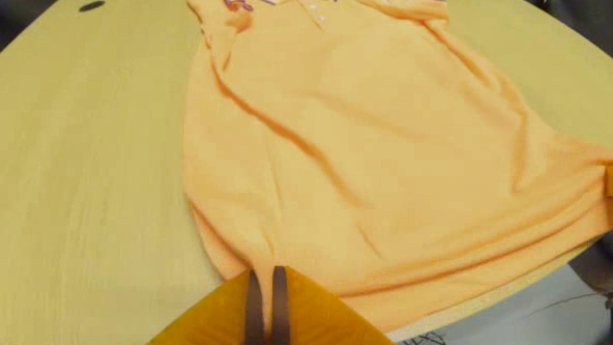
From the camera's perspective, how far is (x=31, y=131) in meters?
0.260

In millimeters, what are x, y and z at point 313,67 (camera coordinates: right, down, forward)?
(9, -123, 330)

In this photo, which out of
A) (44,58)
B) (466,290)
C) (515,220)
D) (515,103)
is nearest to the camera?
(466,290)

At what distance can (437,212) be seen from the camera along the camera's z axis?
21.6cm

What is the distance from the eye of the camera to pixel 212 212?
0.683 ft

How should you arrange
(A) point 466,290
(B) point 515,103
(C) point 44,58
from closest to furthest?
(A) point 466,290
(B) point 515,103
(C) point 44,58

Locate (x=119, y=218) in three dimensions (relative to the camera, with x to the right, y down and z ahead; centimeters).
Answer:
(-13.2, 4.2, 21.0)

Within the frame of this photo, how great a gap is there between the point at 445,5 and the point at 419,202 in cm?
36.1

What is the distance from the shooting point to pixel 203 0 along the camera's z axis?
0.461 meters

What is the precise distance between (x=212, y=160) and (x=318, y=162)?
0.080m

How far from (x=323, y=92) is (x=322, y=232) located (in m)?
0.158

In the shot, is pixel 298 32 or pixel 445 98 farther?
pixel 298 32

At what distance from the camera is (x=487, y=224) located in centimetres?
20.6

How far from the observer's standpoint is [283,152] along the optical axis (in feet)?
0.829

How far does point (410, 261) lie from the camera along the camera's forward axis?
0.619 ft

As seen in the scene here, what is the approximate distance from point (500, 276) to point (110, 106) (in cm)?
38.1

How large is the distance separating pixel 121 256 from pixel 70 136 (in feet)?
0.535

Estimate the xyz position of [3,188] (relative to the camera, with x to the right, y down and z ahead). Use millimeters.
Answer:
(-272, 31, 209)

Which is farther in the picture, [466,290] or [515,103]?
[515,103]

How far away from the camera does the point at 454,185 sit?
233 millimetres

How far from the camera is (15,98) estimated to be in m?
0.296

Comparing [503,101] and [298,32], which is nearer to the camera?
[503,101]

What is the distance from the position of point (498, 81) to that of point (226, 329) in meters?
0.379
